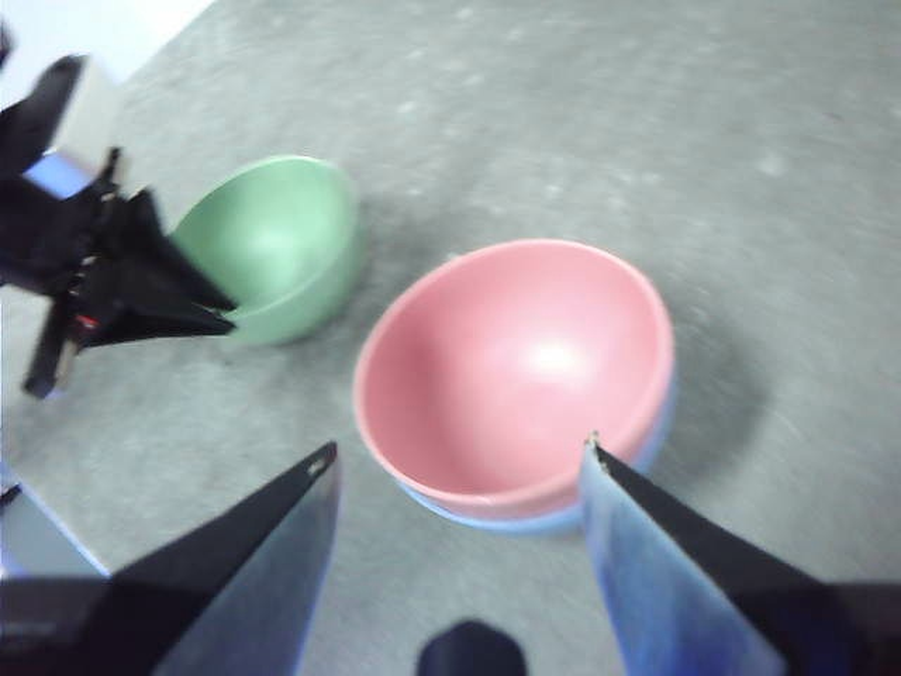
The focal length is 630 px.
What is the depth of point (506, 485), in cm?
32.9
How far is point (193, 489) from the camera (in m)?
0.417
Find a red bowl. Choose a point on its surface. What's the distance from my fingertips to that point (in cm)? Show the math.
Where the fingertips would meet: pixel (461, 458), depth ≈ 13.4 cm
Red bowl: pixel (521, 366), depth ≈ 37.0 cm
Forward = object depth − fingertip depth = 37.0 − 13.4 = 23.6 cm
Right of the fingertips ≈ 3.5 cm
Down from the fingertips ≈ -0.8 cm
Straight-line distance = √(forward² + right² + down²) = √(23.6² + 3.5² + (-0.8)²) = 23.9 cm
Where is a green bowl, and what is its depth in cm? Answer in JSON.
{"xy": [275, 247], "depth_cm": 51.2}
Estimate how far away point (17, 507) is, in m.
0.458
